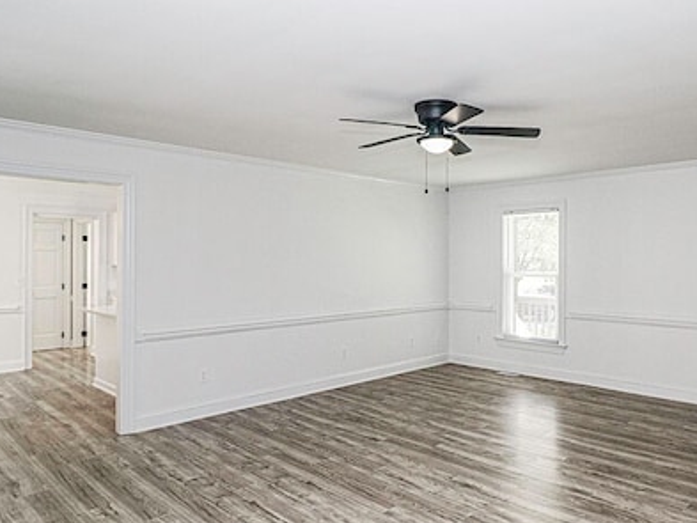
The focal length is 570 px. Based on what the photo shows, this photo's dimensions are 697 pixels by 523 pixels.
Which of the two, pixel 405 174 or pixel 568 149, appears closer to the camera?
pixel 568 149

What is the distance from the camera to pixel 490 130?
3.41 meters

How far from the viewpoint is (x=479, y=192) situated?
741cm

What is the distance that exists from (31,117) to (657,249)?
5691 millimetres

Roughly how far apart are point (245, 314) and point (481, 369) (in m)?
3.22

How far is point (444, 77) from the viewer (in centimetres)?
309

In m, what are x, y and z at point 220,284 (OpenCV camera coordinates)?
(-1.18, 0.22, 5.64)

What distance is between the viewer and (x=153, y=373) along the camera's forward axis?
5.20 m

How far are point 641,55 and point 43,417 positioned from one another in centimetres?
572

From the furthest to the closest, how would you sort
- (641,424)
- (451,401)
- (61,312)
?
1. (61,312)
2. (451,401)
3. (641,424)

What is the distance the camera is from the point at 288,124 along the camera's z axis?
4324 mm

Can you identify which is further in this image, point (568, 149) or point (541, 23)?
point (568, 149)

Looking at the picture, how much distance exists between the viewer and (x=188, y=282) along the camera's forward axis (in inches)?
214

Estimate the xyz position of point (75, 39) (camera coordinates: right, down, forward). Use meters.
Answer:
(-1.23, -1.02, 2.84)

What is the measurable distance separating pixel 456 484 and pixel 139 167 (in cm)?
367

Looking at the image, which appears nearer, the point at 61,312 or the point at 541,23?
the point at 541,23

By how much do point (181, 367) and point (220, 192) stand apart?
5.45 ft

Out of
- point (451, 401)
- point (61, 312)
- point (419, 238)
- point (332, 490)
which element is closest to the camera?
point (332, 490)

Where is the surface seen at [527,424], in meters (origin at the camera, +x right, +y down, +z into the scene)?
(1.58, 1.44, 4.81)

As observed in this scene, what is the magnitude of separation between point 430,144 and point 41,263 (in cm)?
815

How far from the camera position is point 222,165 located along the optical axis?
222 inches

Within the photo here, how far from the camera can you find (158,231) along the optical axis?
17.2ft

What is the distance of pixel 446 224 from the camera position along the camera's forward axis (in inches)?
307
